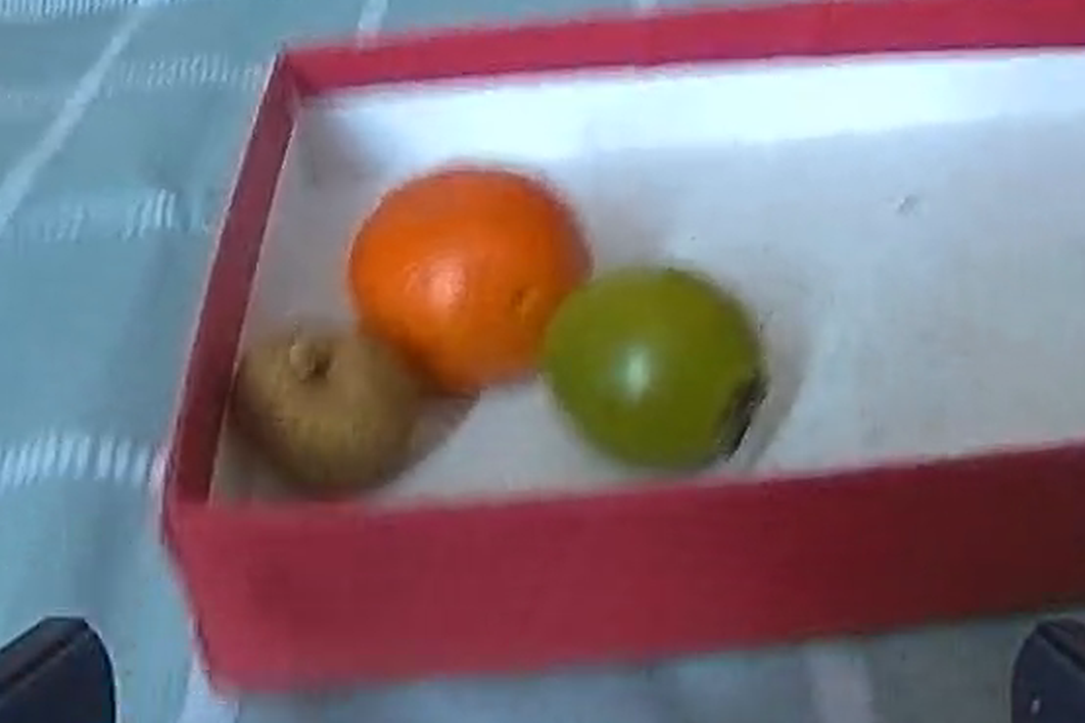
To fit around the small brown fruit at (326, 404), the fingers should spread 3.4 centimetres.
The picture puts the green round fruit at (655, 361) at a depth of 22.5 centimetres.
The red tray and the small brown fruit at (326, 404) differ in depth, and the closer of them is the red tray.
